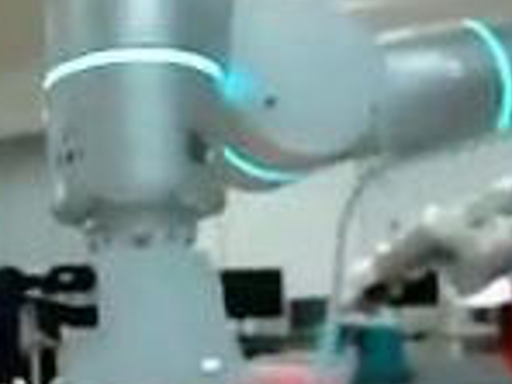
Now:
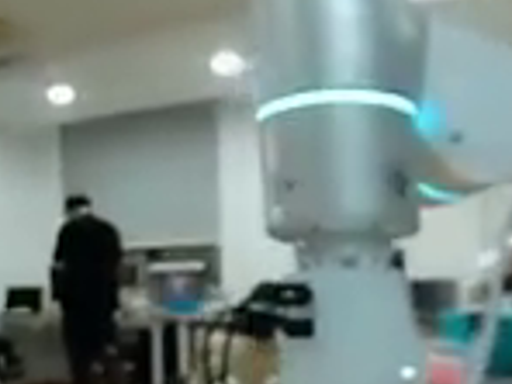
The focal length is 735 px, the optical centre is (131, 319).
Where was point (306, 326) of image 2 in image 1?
[89, 315]
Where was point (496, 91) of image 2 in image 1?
[319, 53]
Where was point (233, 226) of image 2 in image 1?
hidden
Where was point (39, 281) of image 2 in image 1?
out of view
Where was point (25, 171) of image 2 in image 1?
out of view
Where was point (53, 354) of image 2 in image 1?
out of view
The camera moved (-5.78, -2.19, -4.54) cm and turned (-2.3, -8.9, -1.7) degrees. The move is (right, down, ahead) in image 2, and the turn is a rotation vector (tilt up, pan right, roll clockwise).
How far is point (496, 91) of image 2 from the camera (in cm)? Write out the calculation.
Match in image 1: (319, 53)
Lens distortion: too large to triangulate
Depth ≈ 41.2 cm
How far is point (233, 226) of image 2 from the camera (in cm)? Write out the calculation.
Match in image 1: hidden, so can't triangulate
Depth ≈ 568.3 cm
